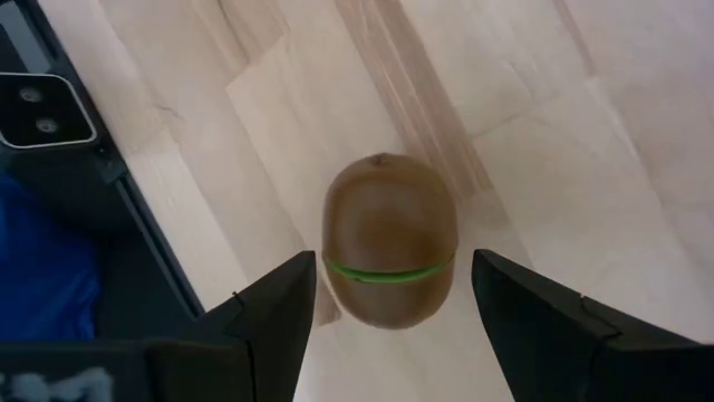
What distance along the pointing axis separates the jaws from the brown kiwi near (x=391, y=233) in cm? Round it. Counting only the direction the gripper points, the brown kiwi near (x=391, y=233) is ahead of the jaw tips by 1 cm.
